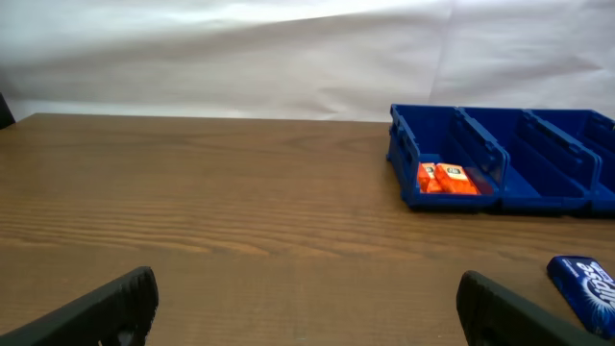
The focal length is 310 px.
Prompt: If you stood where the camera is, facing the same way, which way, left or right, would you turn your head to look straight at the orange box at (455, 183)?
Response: right

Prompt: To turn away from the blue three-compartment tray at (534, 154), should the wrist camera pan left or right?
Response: left

